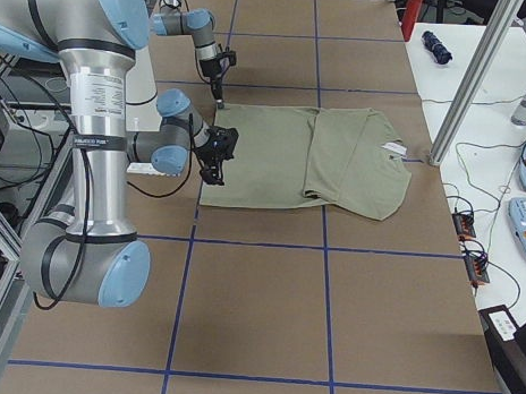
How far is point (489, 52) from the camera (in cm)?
110.2
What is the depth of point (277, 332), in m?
1.083
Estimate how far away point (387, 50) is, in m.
1.869
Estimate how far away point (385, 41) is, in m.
1.920
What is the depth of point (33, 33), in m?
0.642
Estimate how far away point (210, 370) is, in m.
1.021
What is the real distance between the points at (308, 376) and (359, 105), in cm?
111.4
